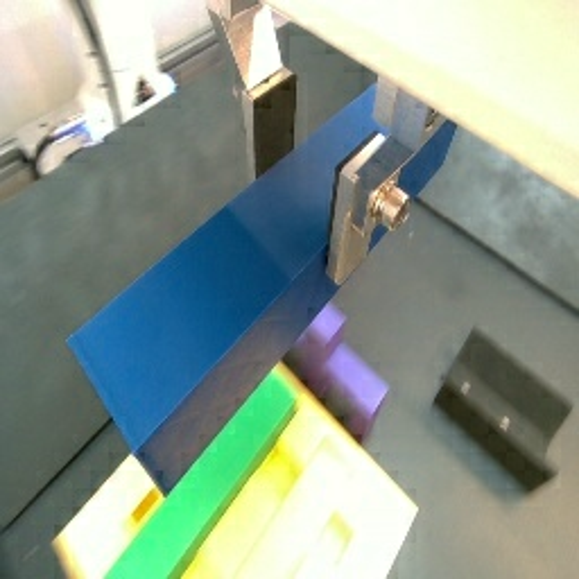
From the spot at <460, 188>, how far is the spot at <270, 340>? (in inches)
21 inches

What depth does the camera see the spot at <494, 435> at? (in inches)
Its depth is about 15 inches.

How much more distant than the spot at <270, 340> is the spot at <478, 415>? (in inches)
About 10 inches.

